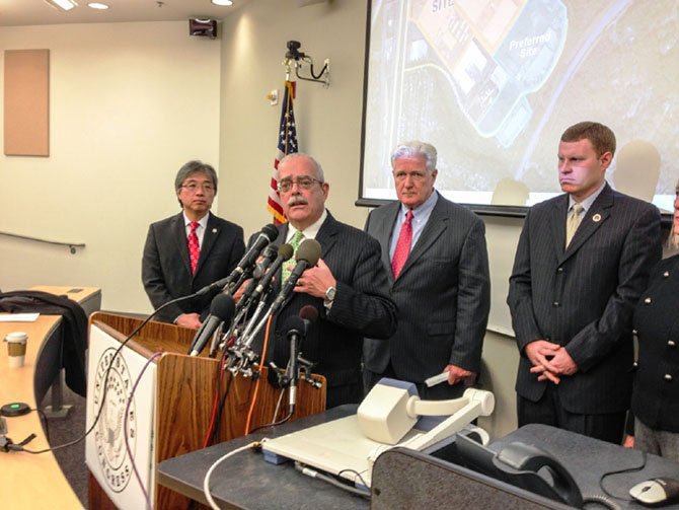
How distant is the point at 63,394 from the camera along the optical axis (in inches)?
158

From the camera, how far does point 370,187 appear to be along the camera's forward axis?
3.97 metres

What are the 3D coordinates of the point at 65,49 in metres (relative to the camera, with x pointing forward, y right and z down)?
(6.65, -3.04, -2.28)

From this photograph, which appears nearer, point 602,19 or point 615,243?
point 615,243

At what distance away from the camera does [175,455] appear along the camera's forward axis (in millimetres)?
1336

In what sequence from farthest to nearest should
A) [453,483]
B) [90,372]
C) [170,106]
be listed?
[170,106] → [90,372] → [453,483]

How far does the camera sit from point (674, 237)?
215 cm

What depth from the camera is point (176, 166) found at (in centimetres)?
661

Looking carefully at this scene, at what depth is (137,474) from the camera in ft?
4.58

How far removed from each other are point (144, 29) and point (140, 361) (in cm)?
595

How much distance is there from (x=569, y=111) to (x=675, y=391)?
1.44 meters

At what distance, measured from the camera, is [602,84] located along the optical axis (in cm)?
251

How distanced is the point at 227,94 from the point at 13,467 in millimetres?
5271

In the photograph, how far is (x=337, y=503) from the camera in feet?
3.48

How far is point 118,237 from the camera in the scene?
266 inches

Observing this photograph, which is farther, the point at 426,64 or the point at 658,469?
the point at 426,64

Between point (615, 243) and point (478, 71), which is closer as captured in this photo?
point (615, 243)

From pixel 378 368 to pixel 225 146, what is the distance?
4333 mm

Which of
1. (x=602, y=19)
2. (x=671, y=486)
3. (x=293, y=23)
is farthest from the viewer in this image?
(x=293, y=23)

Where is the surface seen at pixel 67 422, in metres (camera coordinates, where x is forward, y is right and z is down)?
(3.57, -1.62, 0.99)

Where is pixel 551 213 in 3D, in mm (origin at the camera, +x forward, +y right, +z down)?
(2199, 778, -152)

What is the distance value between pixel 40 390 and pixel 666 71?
9.48ft

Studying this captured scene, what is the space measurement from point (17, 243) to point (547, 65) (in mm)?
6369
